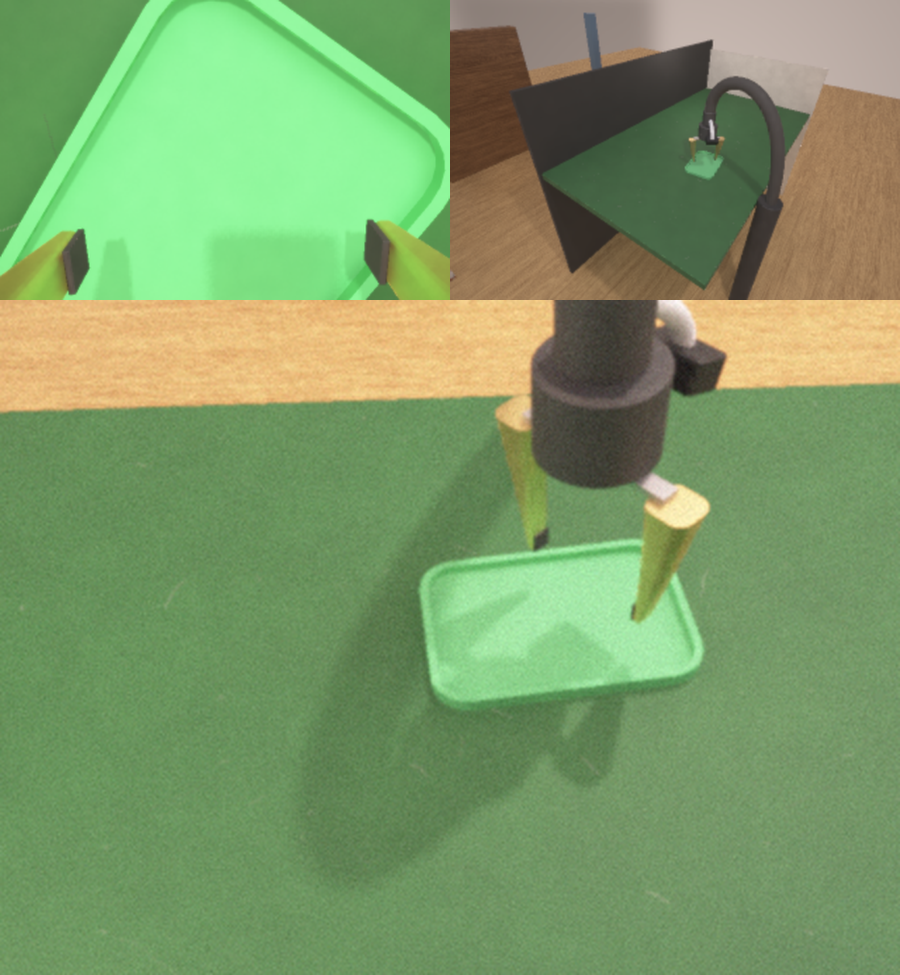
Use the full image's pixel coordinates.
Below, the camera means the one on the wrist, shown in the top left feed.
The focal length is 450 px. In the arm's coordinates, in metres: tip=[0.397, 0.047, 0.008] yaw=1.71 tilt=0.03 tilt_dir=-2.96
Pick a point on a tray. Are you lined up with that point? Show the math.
Tray: at (222, 203)
Where the gripper would land: (225, 203)
Error right in the image: about -0.001 m
Error up in the image: about -0.001 m
Image right, in the arm's axes = (cos(yaw), sin(yaw)) = (cos(1.71), sin(1.71)) = (-0.139, 0.990)
Image up, in the arm's axes = (-sin(yaw), cos(yaw)) = (-0.990, -0.139)
Move = error right * image right + error up * image up = -0.001 * (-0.139, 0.990) + (-0.001) * (-0.990, -0.139) = (0.001, -0.001) m
Target = tip + move = (0.397, 0.047) + (0.001, -0.001) = (0.398, 0.046) m
Distance to move = sqrt(0.001^2 + (-0.001)^2) = 0.001 m
Lined up (within 0.02 m)? 0.001 < 0.02, so yes
